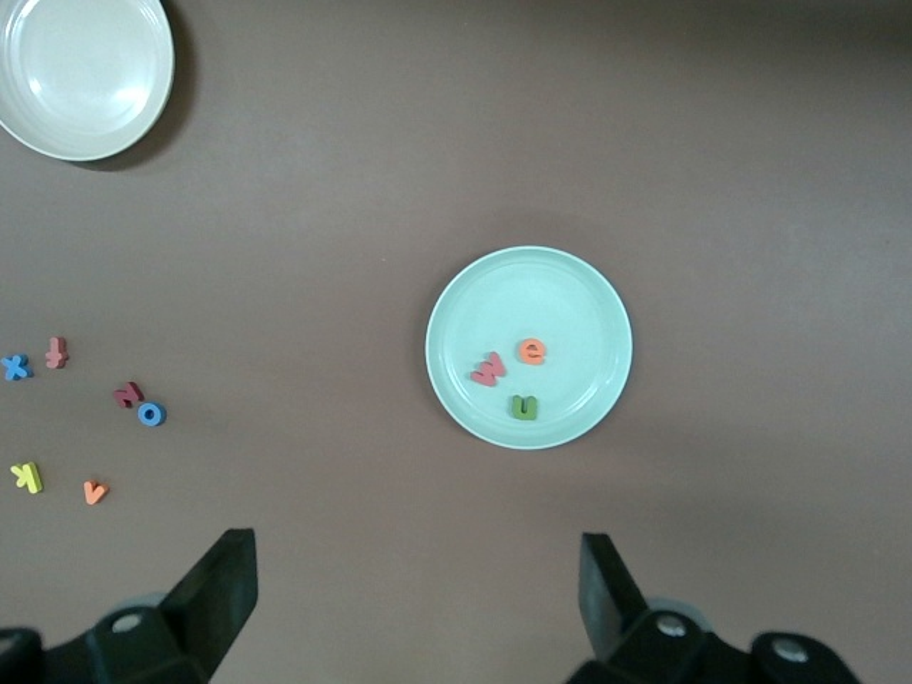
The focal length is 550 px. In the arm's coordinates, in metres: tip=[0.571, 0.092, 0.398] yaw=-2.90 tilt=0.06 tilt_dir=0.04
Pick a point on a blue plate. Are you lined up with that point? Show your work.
Blue plate: pixel (520, 292)
Spot straight below the gripper: (468, 362)
Offset right in the image ≈ 0.052 m
Offset up in the image ≈ 0.071 m
Image right, in the arm's axes = (cos(yaw), sin(yaw)) = (cos(-2.90), sin(-2.90)) = (-0.971, -0.239)
Image up, in the arm's axes = (-sin(yaw), cos(yaw)) = (0.239, -0.971)
Move = offset right × image right + offset up × image up = 0.052 × (-0.971, -0.239) + 0.071 × (0.239, -0.971) = (-0.034, -0.081) m
Goal = tip + move = (0.571, 0.092) + (-0.034, -0.081) = (0.537, 0.011) m
Distance to move = √((-0.034)² + (-0.081)²) = 0.088 m
Lined up (within 0.02 m)? 0.088 ≥ 0.02, so no
